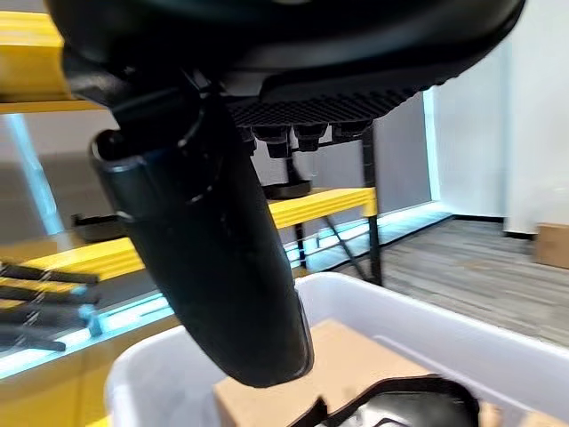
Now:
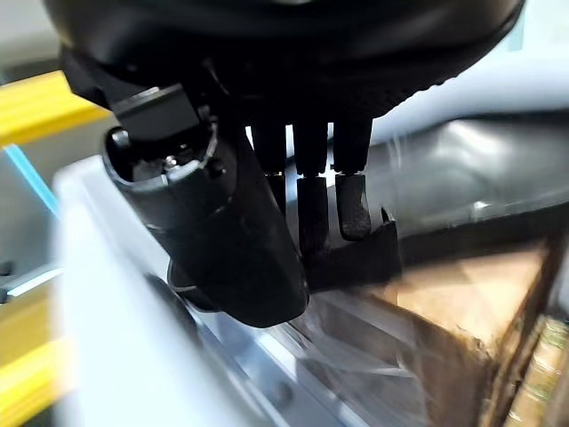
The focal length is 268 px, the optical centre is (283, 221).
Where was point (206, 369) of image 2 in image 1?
out of view
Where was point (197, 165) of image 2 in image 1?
moved
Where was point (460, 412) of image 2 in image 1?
out of view
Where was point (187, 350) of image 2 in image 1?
out of view
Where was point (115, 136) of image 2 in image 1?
on the gripper
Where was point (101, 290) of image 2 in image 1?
out of view
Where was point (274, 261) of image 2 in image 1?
on the gripper
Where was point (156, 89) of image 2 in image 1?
moved
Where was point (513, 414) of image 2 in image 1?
out of view
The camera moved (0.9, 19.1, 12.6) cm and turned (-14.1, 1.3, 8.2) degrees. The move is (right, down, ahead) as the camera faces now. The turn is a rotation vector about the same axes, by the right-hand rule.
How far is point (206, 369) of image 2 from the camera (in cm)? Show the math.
Same point in image 1: out of view, so can't triangulate
Estimated depth: about 8.1 cm
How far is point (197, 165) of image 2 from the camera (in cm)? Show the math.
Same point in image 1: it moved, so can't triangulate
Estimated depth: about 5.3 cm
